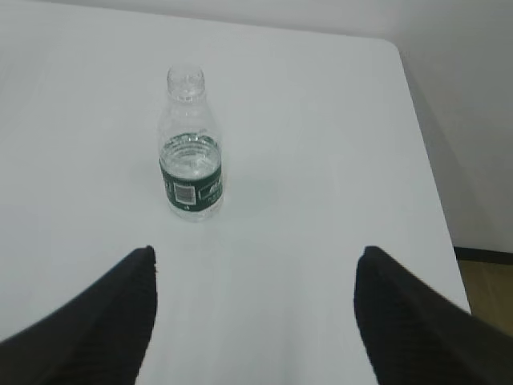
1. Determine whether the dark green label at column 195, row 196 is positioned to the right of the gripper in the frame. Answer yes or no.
no
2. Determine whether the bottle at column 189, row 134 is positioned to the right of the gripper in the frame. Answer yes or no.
no
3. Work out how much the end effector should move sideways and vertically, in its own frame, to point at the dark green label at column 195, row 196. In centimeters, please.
5.4 centimeters to the left and 10.2 centimeters down
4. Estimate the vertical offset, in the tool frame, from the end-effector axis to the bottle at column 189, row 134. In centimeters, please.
3.4 centimeters down
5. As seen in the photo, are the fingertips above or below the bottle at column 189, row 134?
below
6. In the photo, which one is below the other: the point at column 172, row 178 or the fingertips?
the fingertips
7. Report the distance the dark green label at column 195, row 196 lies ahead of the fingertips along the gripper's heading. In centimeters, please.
24.4 centimeters
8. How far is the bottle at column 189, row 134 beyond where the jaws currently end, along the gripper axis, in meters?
0.229 meters
